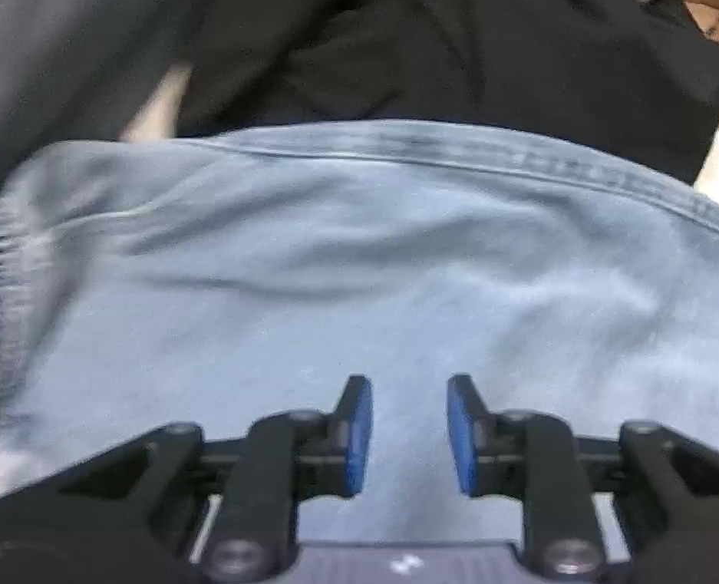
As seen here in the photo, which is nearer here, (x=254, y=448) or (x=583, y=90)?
(x=254, y=448)

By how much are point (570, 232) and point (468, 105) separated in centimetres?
7.7

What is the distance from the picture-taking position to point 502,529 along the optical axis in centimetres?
20.8

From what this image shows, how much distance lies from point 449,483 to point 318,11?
0.23 metres

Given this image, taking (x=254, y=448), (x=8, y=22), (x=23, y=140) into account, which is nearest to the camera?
(x=254, y=448)

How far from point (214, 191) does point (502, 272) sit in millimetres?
136

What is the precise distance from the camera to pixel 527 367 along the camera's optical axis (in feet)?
0.76

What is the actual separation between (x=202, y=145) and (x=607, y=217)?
195 millimetres

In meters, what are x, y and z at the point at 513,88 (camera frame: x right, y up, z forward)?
(0.071, 0.095, 0.242)

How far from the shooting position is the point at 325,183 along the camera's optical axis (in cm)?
25.3

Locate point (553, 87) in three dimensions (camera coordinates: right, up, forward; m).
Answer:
(0.091, 0.096, 0.239)

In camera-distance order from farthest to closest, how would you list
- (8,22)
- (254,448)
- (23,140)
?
1. (23,140)
2. (8,22)
3. (254,448)

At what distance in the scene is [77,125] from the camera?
263 mm

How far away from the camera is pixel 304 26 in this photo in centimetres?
25.8

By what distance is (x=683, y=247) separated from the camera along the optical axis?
25.4 cm

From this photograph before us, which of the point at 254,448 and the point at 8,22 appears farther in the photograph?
the point at 8,22

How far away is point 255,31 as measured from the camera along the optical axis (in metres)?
0.26

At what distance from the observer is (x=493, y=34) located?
24.4cm

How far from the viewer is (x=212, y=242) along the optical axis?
0.26 meters

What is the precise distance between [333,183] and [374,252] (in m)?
0.04

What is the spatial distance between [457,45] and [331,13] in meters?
0.07

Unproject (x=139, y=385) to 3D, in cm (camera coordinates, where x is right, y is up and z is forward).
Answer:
(-9.8, -4.3, 23.5)

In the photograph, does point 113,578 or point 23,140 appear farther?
point 23,140
